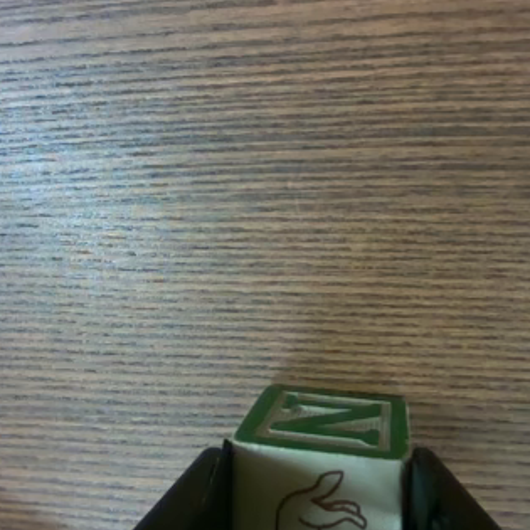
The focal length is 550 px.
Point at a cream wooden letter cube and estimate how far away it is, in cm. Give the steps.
Location: (318, 436)
Opposite edges: (234, 480), (401, 487)
Span in pixels = √((401 - 234)² + (487 - 480)²) = 167 px
Actual span ≈ 2.7 cm
Depth = focal length × actual span / span in pixels = 550 × 2.7 / 167 = 8.9 cm
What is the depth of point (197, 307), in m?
0.119
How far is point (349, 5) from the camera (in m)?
0.107
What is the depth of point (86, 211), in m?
0.120
